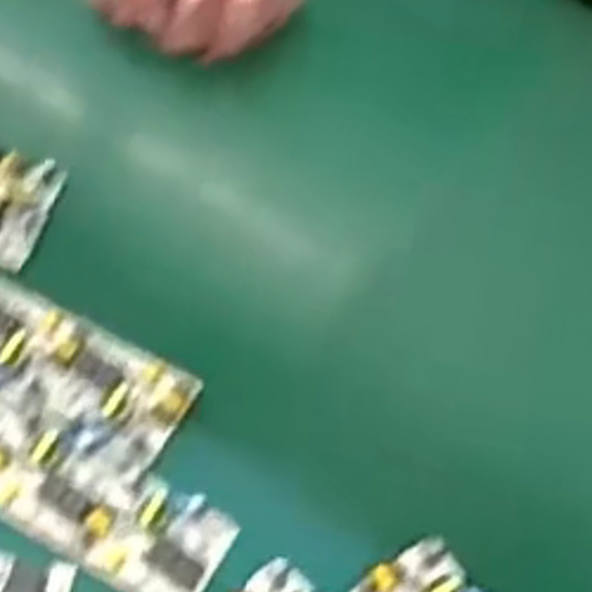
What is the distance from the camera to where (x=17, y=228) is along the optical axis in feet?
3.154

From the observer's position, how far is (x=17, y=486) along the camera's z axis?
84.1 cm

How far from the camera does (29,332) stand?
890 mm

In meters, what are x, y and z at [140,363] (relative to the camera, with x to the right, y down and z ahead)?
(-0.102, 0.043, 0.880)

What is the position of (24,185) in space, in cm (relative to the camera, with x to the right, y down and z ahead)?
(-19.9, -8.1, 97.1)

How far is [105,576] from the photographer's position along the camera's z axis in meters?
0.815

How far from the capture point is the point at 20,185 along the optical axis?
3.186 ft

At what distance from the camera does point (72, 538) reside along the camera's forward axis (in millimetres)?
824

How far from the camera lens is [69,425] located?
2.809 feet

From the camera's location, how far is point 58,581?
2.661ft

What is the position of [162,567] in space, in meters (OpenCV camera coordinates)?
(-0.080, 0.160, 0.814)

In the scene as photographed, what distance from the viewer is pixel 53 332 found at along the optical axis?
0.892m
